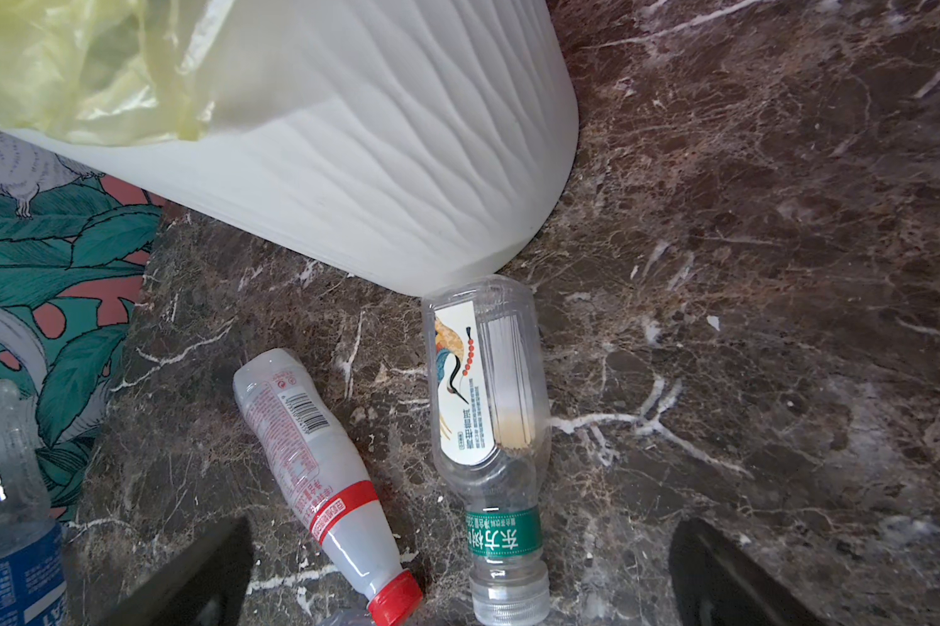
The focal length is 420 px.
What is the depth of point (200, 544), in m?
0.08
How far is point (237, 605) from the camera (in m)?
0.09
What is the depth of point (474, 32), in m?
0.18
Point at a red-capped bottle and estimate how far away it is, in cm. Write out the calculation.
Location: (310, 453)
Edge pixels: (259, 354), (399, 625)
Apparent size = √((399 − 259)² + (625 − 354)²) = 305 px
Physical size ≈ 20.1 cm
Depth = focal length × physical size ÷ apparent size = 420 × 20.1 ÷ 305 = 27.7 cm
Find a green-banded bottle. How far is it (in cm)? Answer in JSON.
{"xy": [487, 406], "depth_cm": 21.4}
